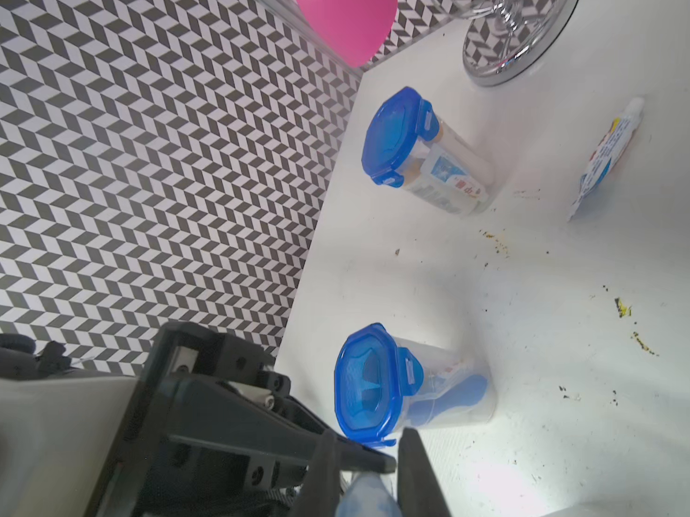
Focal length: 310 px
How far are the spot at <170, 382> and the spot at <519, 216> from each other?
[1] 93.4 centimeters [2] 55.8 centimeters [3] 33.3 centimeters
3
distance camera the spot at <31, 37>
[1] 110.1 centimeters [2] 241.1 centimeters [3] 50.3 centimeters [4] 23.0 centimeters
3
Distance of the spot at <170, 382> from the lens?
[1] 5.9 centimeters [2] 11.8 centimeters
2
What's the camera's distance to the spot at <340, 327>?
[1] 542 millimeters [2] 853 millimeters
1
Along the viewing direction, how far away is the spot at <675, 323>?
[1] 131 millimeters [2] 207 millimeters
2
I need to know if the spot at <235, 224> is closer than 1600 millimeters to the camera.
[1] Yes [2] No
1
